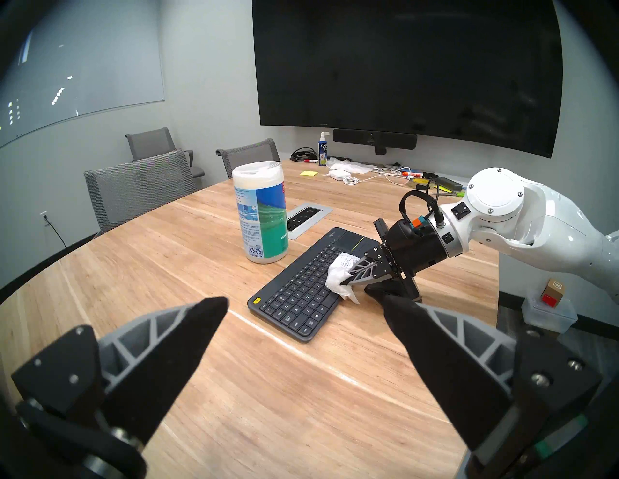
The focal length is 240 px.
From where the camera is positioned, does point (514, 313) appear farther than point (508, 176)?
Yes

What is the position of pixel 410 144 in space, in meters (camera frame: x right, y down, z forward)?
(0.520, -0.473, 1.140)

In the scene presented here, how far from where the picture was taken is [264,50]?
4.279 ft

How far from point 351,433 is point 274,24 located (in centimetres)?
178.7

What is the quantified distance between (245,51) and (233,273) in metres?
1.736

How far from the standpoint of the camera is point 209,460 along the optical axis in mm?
220

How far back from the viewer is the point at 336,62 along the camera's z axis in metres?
1.159

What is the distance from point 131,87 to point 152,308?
2.554 metres

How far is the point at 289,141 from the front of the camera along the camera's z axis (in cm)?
167.1

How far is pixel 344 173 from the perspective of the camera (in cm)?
113.9

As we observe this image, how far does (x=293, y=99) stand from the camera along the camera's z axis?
137.9 cm

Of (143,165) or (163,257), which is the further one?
(143,165)

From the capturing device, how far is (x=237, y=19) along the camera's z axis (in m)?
1.400

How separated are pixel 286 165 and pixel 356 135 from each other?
0.439 m

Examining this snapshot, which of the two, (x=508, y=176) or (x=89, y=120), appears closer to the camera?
(x=508, y=176)

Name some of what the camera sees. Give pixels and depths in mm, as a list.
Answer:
- white wipe [336, 276]: 421 mm

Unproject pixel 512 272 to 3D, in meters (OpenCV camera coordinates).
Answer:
(1.234, 0.207, 1.251)

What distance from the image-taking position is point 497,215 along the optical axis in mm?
269
